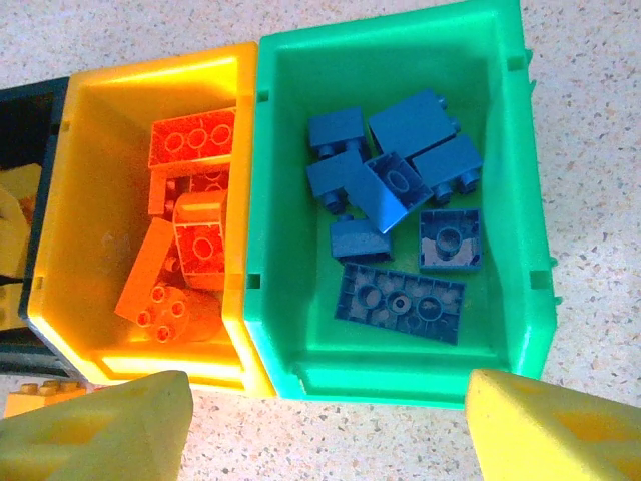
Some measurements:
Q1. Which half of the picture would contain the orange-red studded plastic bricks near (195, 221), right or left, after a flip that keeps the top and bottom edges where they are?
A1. right

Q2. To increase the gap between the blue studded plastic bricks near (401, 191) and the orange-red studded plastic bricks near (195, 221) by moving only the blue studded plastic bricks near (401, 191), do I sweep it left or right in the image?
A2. right

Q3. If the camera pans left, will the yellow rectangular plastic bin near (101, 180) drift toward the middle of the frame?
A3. yes

